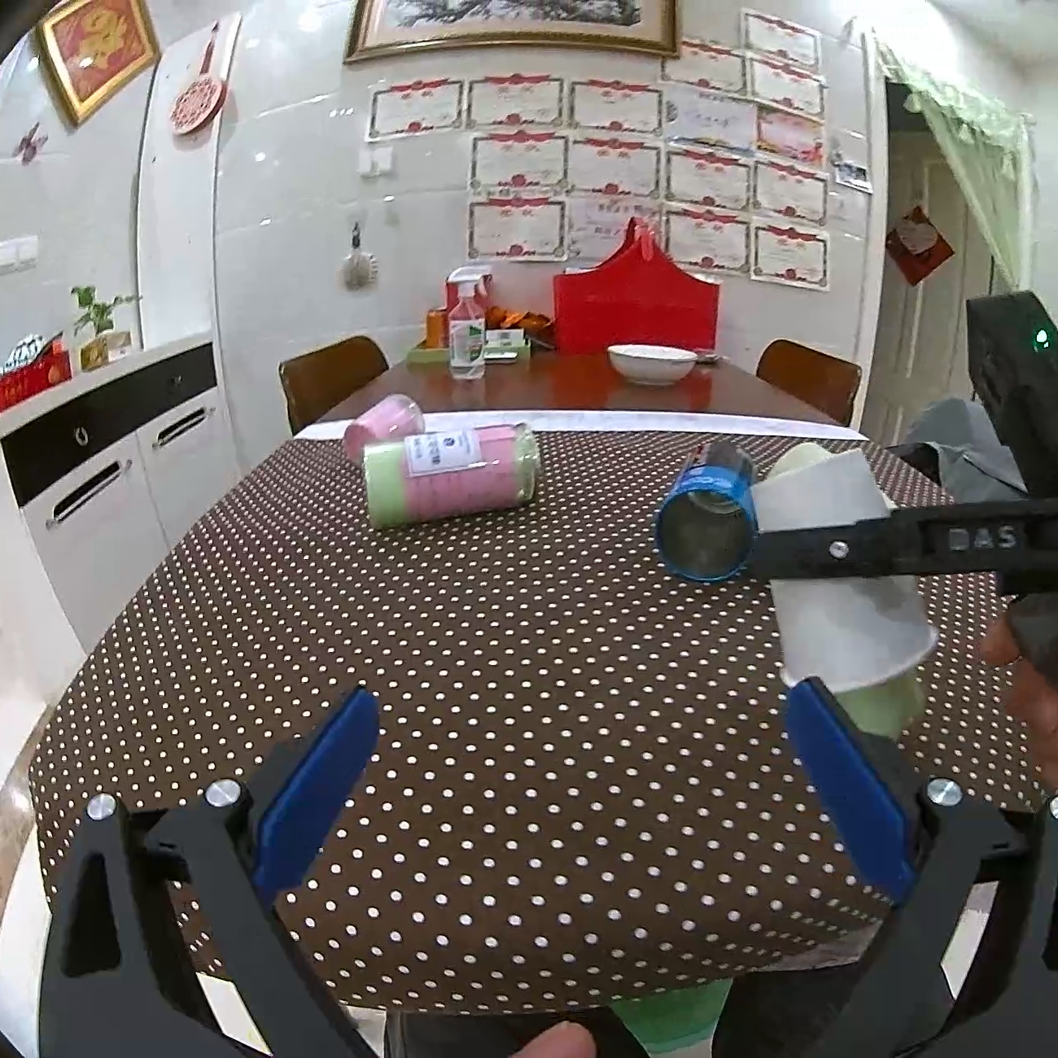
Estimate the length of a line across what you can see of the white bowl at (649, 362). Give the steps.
Physical span ≈ 15.2 cm
Opposite edges: (609, 362), (693, 368)
Apparent span = √((693 − 609)² + (368 − 362)²) = 84 px
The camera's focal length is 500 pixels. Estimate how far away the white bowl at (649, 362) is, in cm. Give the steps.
Distance = focal length × physical span / apparent span = 500 × 15.2 / 84 = 90.5 cm
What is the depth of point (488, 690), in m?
0.239
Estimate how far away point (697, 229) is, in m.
1.204
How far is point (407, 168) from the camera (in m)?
1.038
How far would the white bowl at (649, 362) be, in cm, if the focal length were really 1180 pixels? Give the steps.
Distance = focal length × physical span / apparent span = 1180 × 15.2 / 84 = 213.5 cm
